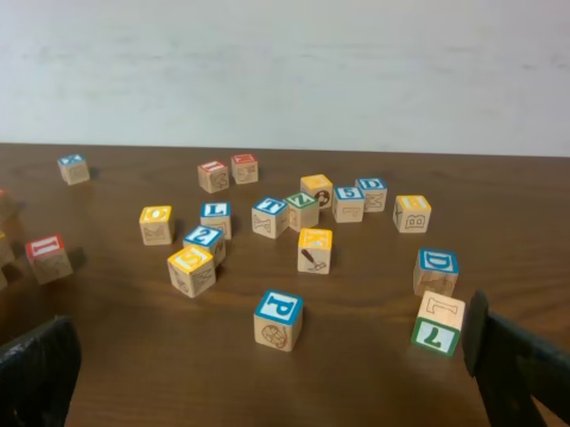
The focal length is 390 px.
Can you tell how far the point at (537, 255) is from the camera? Roughly is fine. Tell me briefly.
Answer:
It's 40 cm away.
What distance separates the point at (175, 395) from the camera? Roughly is fine. Tell me briefly.
Answer:
Close to 26 cm.
Depth-wise, how much farther is the point at (46, 197) than the point at (342, 242)? Roughly is fine. Tell me briefly.
Answer:
The point at (46, 197) is 8 cm farther back.
What's the as-the-crow-flies distance from the point at (537, 255) to the point at (194, 56)? Roughly is fine. Tell me briefly.
Answer:
About 50 cm, straight-line.
Give the 3D distance separating the point at (248, 241) and the point at (175, 395). Roughly is fine. Tell me briefly.
Answer:
Approximately 18 cm.
how far the point at (431, 126) from the point at (342, 242)
Roughly is fine. Tell me briefly.
Answer:
Straight line: 29 cm.
Which object has the greater depth, the point at (431, 126) or the point at (248, 241)? Tell me briefly.
Answer:
It's the point at (431, 126).
